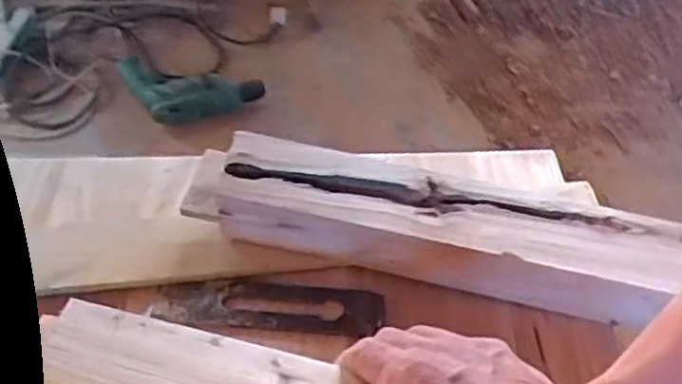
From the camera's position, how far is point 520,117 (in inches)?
57.43

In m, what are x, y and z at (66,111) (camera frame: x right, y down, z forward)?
(-0.501, -0.147, 1.333)

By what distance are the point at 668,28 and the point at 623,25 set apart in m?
0.125

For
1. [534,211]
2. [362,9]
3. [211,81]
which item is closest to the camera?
[534,211]

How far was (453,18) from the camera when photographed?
1564 mm

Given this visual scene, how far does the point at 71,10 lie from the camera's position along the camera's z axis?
150.2 cm

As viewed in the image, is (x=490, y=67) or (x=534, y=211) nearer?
(x=534, y=211)

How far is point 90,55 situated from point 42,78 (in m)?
0.120

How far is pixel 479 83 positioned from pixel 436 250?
1028 mm

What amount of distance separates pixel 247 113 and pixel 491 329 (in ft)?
2.998

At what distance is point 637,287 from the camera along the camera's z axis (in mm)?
484

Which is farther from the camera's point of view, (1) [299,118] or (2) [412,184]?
(1) [299,118]

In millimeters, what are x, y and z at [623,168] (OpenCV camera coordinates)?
(561, -46, 1447)

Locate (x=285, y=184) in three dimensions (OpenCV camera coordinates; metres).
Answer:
(-0.039, -0.005, 0.508)

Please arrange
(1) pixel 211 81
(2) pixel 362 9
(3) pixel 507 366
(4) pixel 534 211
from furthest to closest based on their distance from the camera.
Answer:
(2) pixel 362 9
(1) pixel 211 81
(4) pixel 534 211
(3) pixel 507 366

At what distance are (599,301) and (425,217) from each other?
138 millimetres

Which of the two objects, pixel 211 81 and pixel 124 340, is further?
pixel 211 81

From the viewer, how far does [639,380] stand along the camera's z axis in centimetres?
30.6

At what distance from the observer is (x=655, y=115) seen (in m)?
1.469

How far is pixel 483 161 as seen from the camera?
63.0 cm

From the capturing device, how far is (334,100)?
4.501 feet

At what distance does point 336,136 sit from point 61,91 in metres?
0.519

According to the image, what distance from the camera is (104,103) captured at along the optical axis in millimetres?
1332
